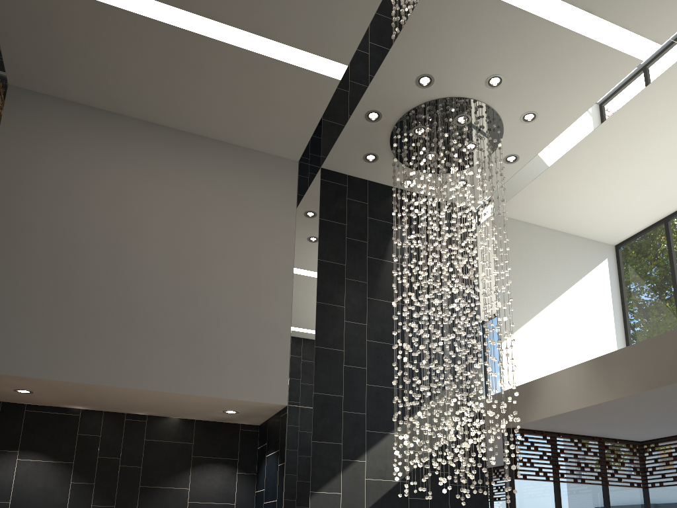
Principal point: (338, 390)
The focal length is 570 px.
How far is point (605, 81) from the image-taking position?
5815mm

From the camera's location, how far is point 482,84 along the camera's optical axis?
19.3ft

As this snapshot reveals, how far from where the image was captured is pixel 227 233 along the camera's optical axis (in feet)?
21.5

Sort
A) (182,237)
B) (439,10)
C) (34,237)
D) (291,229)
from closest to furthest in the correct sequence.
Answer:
(439,10)
(34,237)
(182,237)
(291,229)

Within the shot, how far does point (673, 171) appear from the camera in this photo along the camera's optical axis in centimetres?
719

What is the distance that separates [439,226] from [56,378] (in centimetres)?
513

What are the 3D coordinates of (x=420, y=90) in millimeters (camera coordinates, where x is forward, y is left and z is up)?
(5978, -856, 3152)

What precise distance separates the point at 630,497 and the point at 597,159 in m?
4.50

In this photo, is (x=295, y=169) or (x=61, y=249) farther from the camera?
(x=295, y=169)

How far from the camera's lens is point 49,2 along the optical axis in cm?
508

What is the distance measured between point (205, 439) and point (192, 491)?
662mm

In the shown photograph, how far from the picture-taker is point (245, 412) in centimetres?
676

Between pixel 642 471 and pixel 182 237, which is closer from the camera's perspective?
pixel 182 237

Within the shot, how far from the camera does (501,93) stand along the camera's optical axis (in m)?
6.00

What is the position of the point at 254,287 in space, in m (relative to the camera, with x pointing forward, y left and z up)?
(6.54, 0.96, 1.19)

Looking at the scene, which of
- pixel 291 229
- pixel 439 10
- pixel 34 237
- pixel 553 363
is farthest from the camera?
pixel 553 363

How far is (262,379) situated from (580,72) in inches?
178

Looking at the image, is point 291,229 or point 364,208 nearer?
point 291,229

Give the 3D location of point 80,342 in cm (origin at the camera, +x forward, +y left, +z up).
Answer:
(569, 257, 48)

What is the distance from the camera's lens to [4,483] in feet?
20.6

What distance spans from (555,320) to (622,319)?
1336mm

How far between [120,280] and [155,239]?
2.02 ft

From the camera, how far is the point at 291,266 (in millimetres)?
6770
